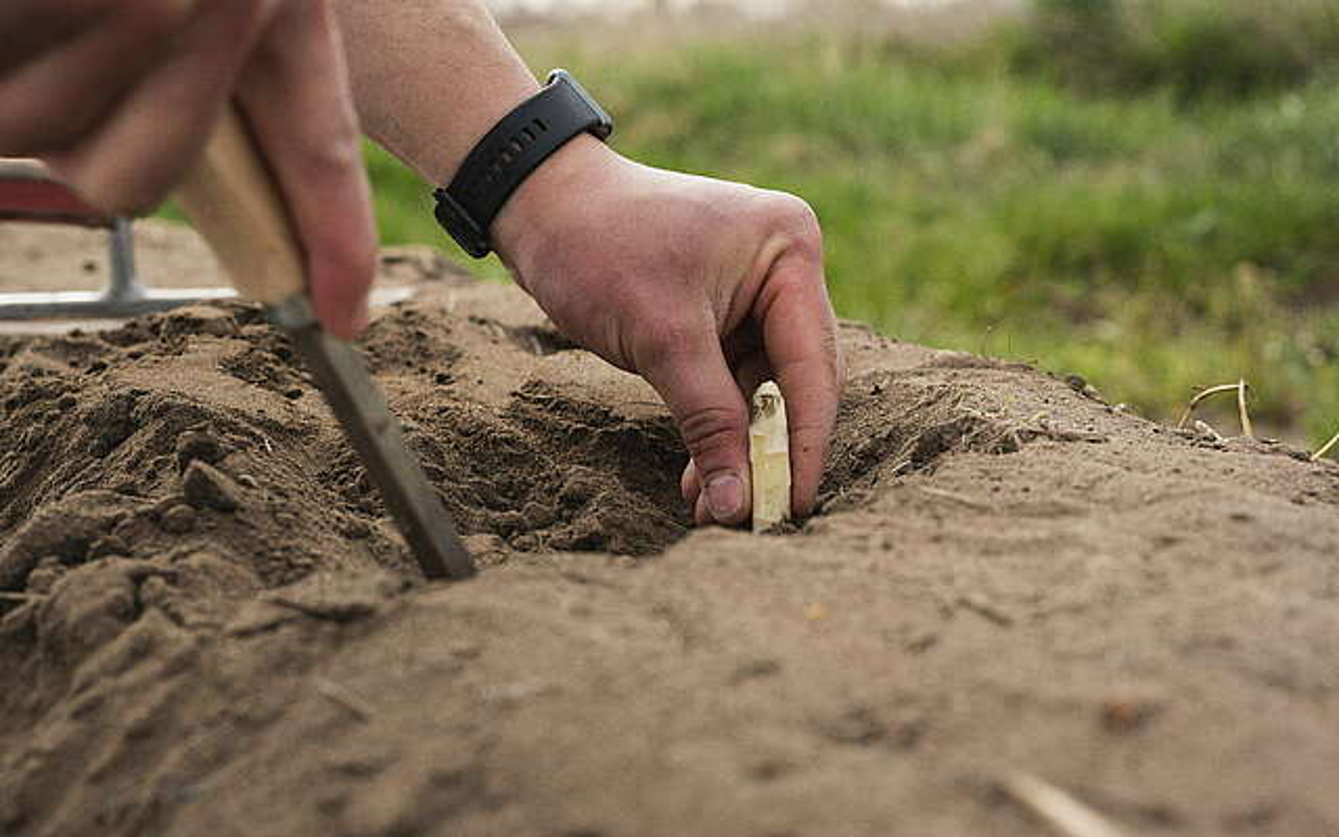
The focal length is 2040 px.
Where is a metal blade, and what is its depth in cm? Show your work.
Location: (377, 442)
Edges: (291, 298), (459, 578)
Span in pixels = sqrt((459 - 291)**2 + (578 - 298)**2) = 327 px
True span ~ 9.2 cm
Depth = focal length * true span / span in pixels = 2040 * 9.2 / 327 = 57.4 cm
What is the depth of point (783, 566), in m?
0.564
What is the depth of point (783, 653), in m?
0.523
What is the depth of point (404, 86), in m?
0.736
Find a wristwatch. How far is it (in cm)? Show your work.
Location: (515, 157)
Edges: (446, 231), (582, 88)
Span in pixels = sqrt((582 - 446)**2 + (231 - 88)**2) = 197 px
True span ~ 7.0 cm
Depth = focal length * true span / span in pixels = 2040 * 7.0 / 197 = 72.5 cm
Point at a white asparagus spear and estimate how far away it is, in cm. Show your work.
Location: (770, 459)
Edges: (768, 381), (770, 528)
Span in pixels = sqrt((770 - 768)**2 + (528 - 381)**2) = 147 px
True span ~ 4.8 cm
Depth = focal length * true span / span in pixels = 2040 * 4.8 / 147 = 66.6 cm
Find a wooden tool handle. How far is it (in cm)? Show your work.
Location: (243, 216)
Edges: (214, 134), (279, 302)
Span in pixels = sqrt((279 - 214)**2 + (302 - 134)**2) = 180 px
True span ~ 4.7 cm
Depth = focal length * true span / span in pixels = 2040 * 4.7 / 180 = 53.3 cm
